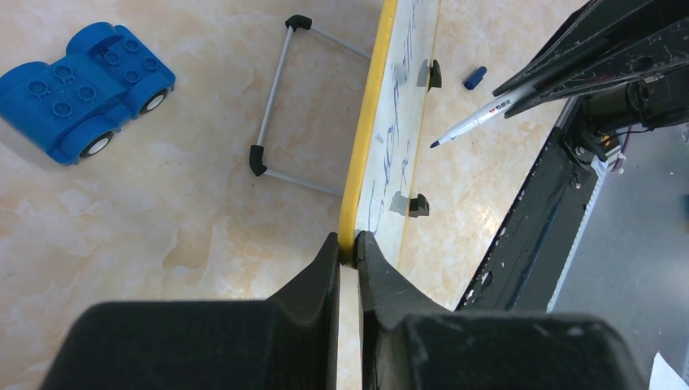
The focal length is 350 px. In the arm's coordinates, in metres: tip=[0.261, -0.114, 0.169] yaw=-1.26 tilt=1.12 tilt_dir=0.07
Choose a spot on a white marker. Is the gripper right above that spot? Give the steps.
White marker: at (496, 107)
Going straight down, the gripper lands at: (266, 251)
Error right in the picture: about 0.119 m
Error up in the picture: about 0.094 m
Picture right, in the arm's axes = (cos(yaw), sin(yaw)) = (cos(-1.26), sin(-1.26)) = (0.306, -0.952)
Picture up, in the arm's axes = (-sin(yaw), cos(yaw)) = (0.952, 0.306)
Move = error right * picture right + error up * picture up = 0.119 * (0.306, -0.952) + 0.094 * (0.952, 0.306) = (0.126, -0.085) m
New position = tip + move = (0.261, -0.114) + (0.126, -0.085) = (0.387, -0.199) m
Distance to move = sqrt(0.126^2 + (-0.085)^2) = 0.152 m
Lined up (within 0.02 m)? 0.152 >= 0.02, so no
